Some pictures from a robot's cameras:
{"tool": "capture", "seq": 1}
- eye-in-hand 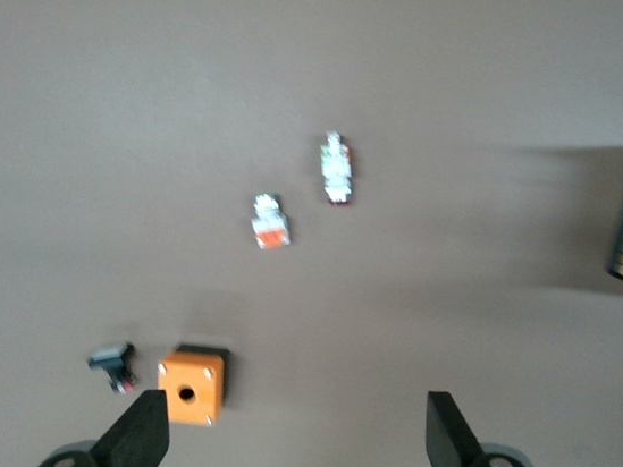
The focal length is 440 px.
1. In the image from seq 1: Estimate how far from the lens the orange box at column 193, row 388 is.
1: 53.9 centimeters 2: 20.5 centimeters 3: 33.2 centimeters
1
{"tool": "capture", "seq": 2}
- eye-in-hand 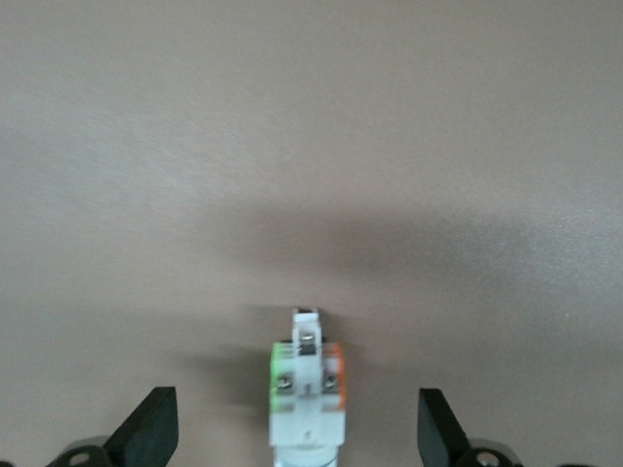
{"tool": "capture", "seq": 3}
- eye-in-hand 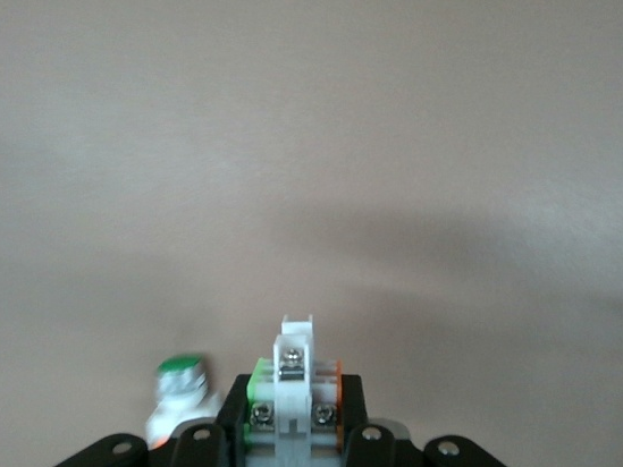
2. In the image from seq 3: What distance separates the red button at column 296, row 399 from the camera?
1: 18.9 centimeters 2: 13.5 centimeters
2
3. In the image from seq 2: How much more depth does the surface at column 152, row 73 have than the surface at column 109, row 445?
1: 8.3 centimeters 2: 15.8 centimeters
1
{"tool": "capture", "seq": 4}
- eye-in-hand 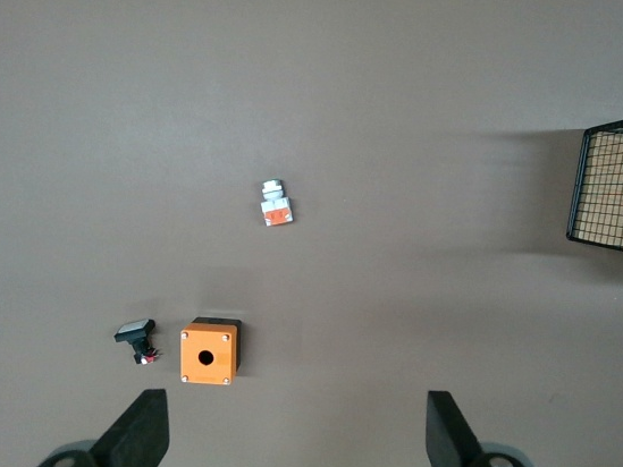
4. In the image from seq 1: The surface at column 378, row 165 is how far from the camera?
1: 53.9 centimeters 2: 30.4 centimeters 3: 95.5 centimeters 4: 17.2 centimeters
1
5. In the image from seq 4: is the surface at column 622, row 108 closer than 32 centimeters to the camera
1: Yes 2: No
2
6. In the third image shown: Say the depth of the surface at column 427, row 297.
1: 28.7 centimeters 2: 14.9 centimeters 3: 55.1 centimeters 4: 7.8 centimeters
1
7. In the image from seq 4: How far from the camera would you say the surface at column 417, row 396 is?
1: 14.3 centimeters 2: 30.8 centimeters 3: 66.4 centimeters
3
